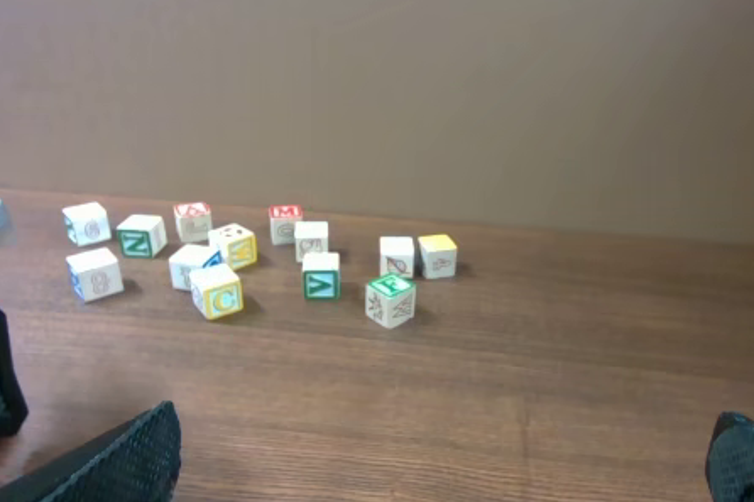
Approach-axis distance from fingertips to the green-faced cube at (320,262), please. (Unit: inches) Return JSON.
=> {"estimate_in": 14}
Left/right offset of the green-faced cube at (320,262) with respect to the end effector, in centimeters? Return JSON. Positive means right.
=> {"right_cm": -11}
